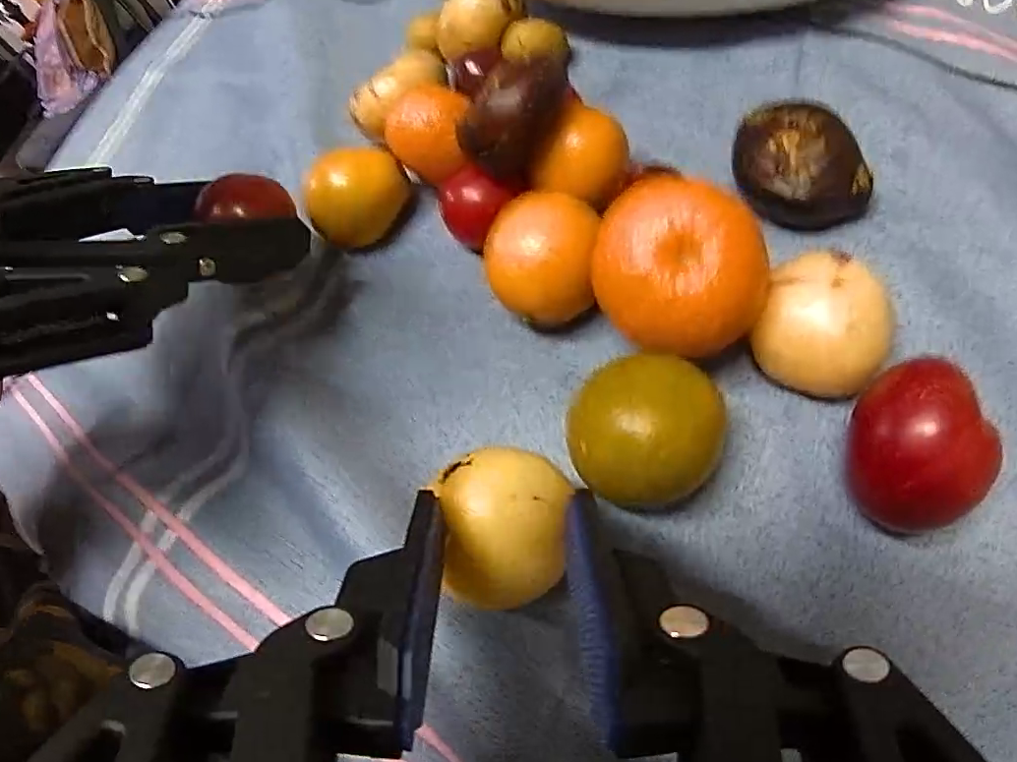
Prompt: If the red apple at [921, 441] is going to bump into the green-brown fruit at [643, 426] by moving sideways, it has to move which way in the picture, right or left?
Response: left

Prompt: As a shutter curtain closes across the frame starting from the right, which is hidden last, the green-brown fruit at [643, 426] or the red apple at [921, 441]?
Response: the green-brown fruit

